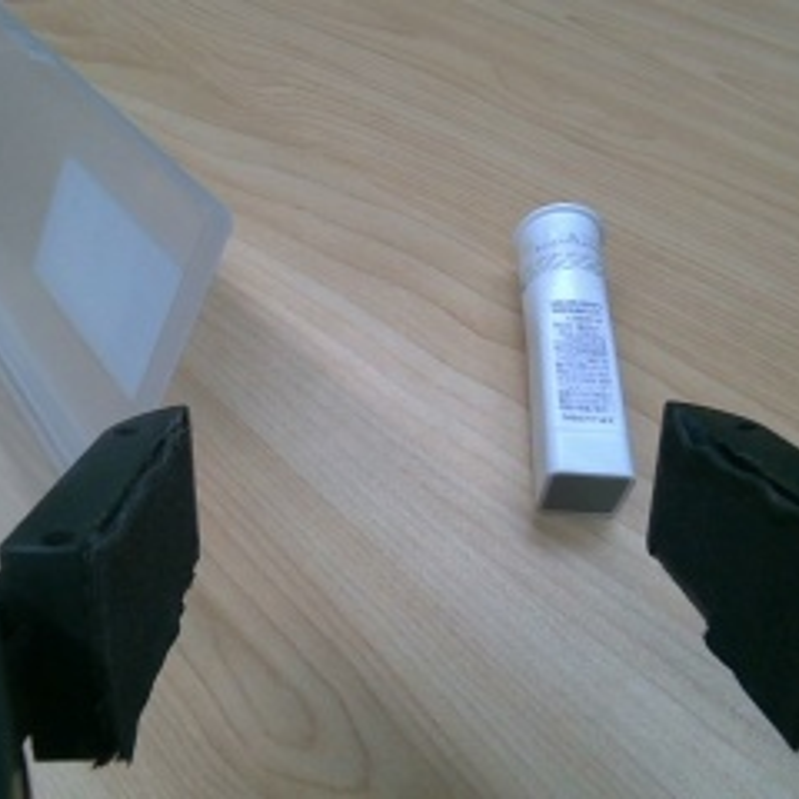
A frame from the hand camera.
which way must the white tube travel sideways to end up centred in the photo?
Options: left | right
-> left
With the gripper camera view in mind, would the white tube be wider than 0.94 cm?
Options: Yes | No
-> Yes
